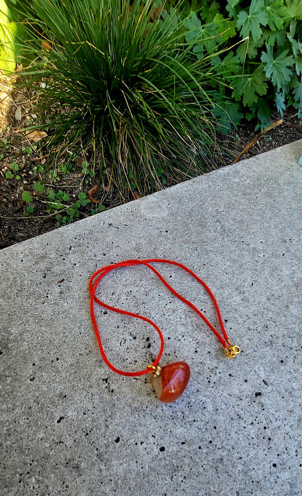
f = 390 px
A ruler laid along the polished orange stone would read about 5.0 centimeters.
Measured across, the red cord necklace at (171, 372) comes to 15.4 centimeters.
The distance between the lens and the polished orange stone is 42.4 centimeters.
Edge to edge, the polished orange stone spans 3.2 centimeters.
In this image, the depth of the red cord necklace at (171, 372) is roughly 42.8 centimeters.
